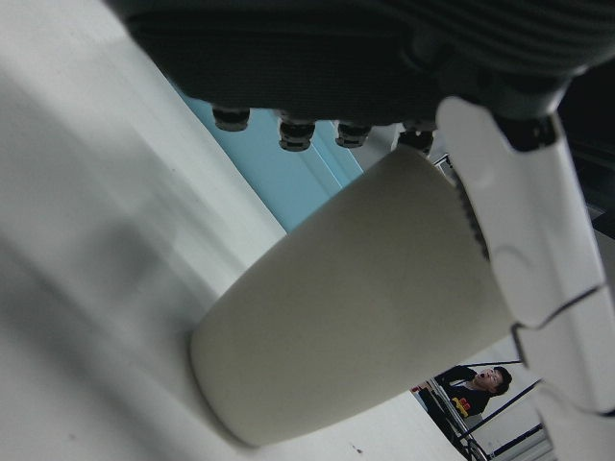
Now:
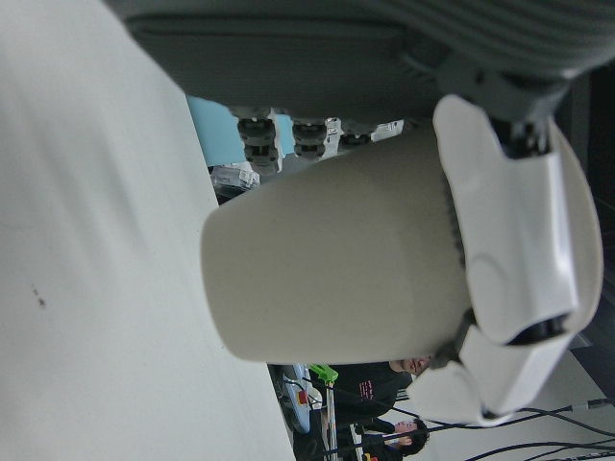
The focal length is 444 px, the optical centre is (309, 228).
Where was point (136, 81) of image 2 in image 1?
[254, 222]
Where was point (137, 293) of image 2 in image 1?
hidden
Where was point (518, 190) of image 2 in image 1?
moved
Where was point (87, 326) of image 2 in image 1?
[370, 446]
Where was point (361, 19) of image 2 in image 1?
on the gripper
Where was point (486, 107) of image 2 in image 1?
on the gripper
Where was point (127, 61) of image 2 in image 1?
[245, 212]
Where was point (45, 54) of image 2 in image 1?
[242, 259]
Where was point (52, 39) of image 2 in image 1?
[235, 244]
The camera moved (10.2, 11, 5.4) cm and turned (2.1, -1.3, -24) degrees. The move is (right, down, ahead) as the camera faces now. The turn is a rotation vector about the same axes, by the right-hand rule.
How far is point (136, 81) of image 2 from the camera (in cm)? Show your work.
Match in image 1: (254, 222)
Lens distortion: small
Without the rotation = (254, 222) rotated by (-2.1, 1.3, 24) degrees = (268, 218)
Disparity in y = 218 − 81 = 137 px
Pixels from centre = 218 − 228 = -10 px
Depth = (focal length × move down − pixels from centre × move ahead) / disparity = (444 × 11 − (-10) × 5.4) / 137 = (4884 − (-54)) / 137 = 4938 / 137 = 36.0 cm
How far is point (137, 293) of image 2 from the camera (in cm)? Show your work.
Match in image 1: hidden, so can't triangulate
Depth by eye ≈ 29.9 cm
